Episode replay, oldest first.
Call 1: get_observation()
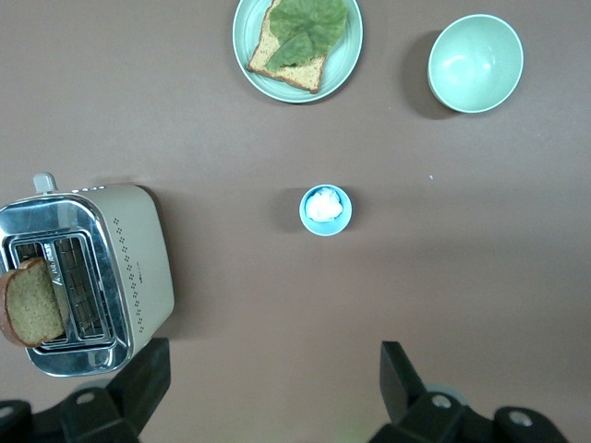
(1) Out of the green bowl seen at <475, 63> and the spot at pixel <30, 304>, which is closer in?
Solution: The spot at pixel <30, 304>.
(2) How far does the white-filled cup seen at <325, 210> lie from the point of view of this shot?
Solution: Roughly 22.4 in.
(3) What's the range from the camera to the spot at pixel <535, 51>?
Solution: Roughly 21.8 in.
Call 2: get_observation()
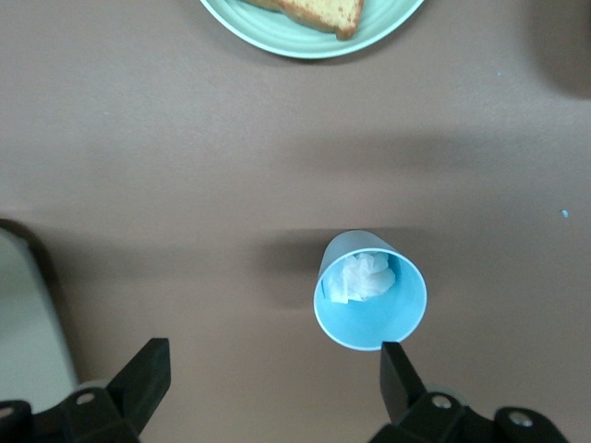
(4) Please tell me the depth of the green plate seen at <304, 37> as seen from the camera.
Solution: Roughly 10.5 in.
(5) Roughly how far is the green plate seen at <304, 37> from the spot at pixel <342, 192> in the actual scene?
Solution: Roughly 4.9 in.
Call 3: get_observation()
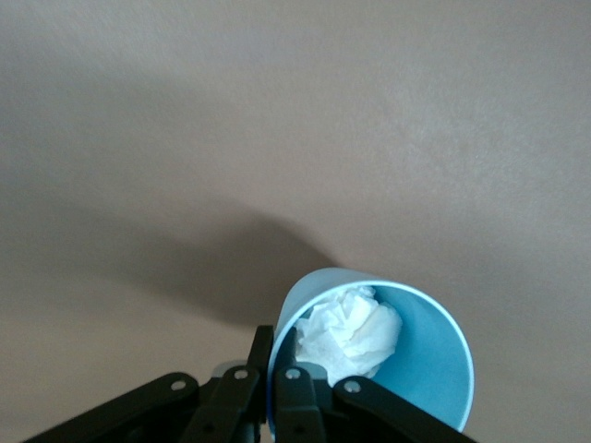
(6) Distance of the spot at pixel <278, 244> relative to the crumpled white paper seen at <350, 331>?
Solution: Roughly 2.5 in.
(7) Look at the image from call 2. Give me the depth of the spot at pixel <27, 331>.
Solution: Roughly 11.6 in.
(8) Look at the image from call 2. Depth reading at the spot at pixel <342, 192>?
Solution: Roughly 12.1 in.
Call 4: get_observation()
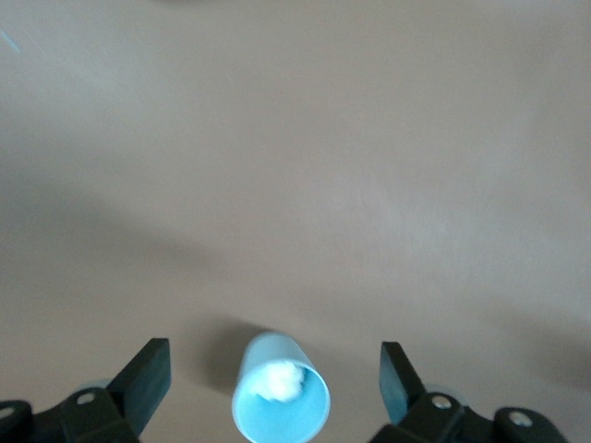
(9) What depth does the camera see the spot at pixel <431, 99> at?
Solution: Roughly 14.1 in.
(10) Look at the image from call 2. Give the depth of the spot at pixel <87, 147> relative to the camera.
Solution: Roughly 11.8 in.
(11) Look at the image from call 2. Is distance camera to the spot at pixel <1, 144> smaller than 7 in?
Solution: No.
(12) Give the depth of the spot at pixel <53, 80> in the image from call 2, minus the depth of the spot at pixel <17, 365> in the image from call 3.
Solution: 2.6 in.
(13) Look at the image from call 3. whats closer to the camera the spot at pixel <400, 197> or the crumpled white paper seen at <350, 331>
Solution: The crumpled white paper seen at <350, 331>.
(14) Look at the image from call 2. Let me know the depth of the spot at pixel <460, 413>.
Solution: Roughly 3.9 in.
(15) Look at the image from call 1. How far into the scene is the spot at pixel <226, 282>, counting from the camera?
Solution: Roughly 25.2 in.
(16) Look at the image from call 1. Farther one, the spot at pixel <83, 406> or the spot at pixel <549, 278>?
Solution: The spot at pixel <549, 278>.
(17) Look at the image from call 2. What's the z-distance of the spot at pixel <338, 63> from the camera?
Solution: Roughly 11.0 in.
